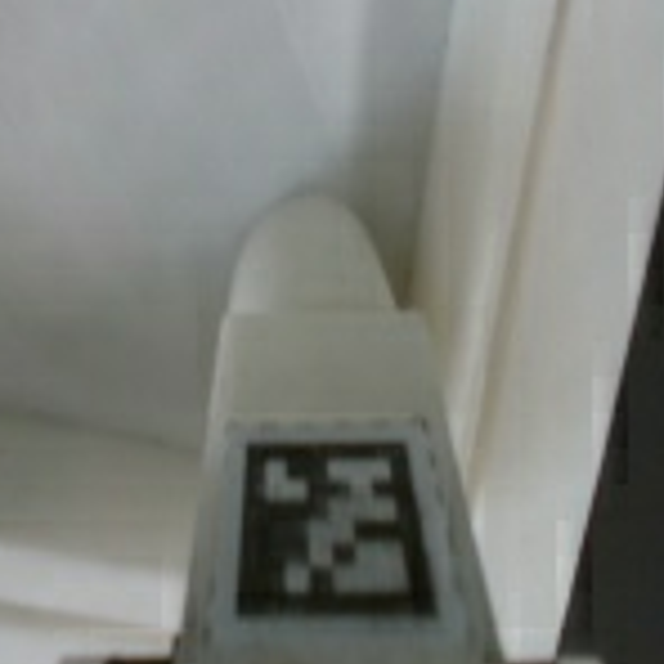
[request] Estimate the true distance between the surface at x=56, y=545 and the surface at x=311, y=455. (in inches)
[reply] 2.3 inches
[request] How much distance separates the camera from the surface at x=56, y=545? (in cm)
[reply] 11.8 centimetres
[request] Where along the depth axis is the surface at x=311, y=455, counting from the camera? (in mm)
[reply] 81 millimetres
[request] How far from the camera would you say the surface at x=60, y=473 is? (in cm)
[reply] 12.9 centimetres
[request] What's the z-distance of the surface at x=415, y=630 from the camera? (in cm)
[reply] 6.6 centimetres
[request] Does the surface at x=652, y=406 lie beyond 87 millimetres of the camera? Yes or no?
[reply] yes
